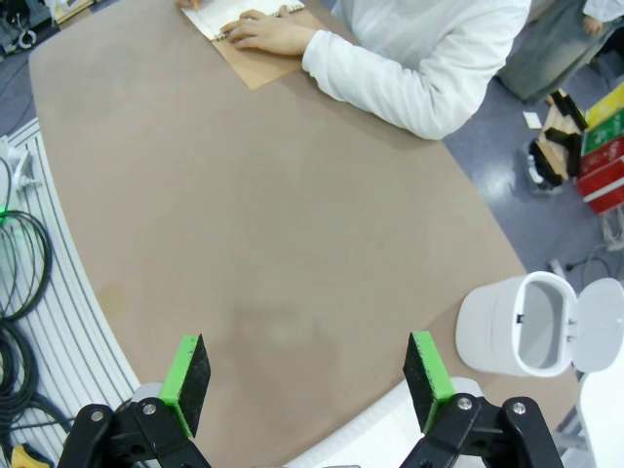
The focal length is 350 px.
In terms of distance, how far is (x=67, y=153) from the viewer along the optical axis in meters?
0.467

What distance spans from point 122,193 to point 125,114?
0.143 metres

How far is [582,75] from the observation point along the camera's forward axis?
2101 mm

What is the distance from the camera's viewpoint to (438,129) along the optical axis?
1.703ft

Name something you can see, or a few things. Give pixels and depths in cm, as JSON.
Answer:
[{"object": "small white bin", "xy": [517, 326], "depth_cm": 36.6}]

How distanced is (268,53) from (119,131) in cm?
28.8

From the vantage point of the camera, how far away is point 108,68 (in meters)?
0.513

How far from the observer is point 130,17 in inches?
21.59

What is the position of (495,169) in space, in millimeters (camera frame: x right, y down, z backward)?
(945, -391, -1643)

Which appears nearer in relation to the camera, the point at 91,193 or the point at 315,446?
the point at 315,446

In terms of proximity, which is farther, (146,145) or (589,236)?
(589,236)

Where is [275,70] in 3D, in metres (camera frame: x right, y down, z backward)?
(-0.064, -0.296, -0.552)

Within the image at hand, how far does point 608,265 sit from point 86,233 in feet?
8.154

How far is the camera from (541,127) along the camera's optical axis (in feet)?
5.851

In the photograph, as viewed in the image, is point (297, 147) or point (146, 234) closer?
point (146, 234)

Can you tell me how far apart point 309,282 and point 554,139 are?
81.33 inches

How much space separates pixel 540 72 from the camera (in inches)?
60.96

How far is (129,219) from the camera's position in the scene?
460 mm
